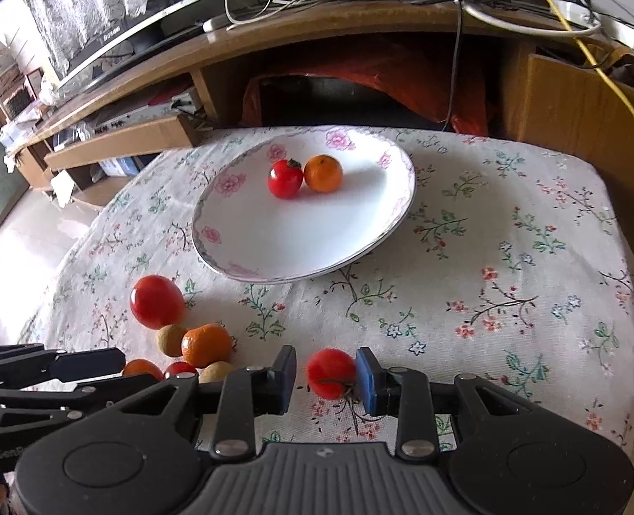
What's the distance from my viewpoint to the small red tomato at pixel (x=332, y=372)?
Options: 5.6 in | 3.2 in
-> 5.6 in
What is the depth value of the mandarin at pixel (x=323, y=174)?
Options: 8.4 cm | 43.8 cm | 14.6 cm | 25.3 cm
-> 25.3 cm
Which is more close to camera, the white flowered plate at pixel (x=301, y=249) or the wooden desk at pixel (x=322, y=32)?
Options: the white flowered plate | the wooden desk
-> the white flowered plate
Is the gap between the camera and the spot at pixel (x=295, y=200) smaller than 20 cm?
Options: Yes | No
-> No
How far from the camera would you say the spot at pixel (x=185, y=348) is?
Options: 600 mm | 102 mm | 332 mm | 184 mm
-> 184 mm
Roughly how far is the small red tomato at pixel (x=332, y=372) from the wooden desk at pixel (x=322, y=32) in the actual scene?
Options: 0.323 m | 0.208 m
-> 0.323 m
